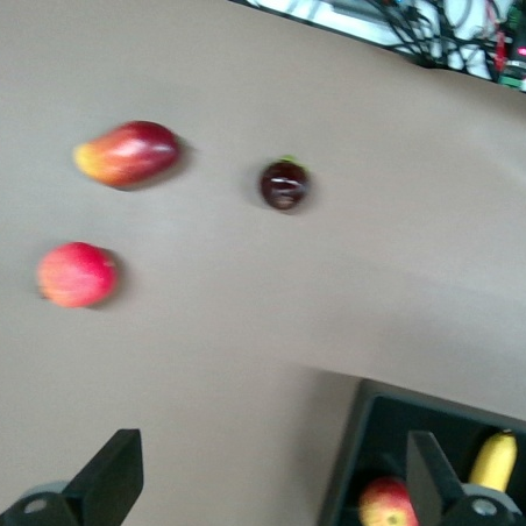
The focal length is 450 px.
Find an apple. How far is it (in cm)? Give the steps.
Position in the image: (75, 272)
Endpoints: (76, 242), (76, 306)
Span in the image = 306 - 242 = 64 px
Actual span ≈ 7.4 cm
Distance from the camera = focal length × actual span / span in the image = 450 × 7.4 / 64 = 52.0 cm
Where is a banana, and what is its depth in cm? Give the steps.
Position in the image: (497, 456)
Endpoints: (478, 453), (513, 464)
Span in the image = √((513 - 478)² + (464 - 453)²) = 37 px
Actual span ≈ 4.5 cm
Distance from the camera = focal length × actual span / span in the image = 450 × 4.5 / 37 = 54.7 cm
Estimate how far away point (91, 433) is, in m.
0.583
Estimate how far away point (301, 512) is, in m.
0.602
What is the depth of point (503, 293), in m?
0.600
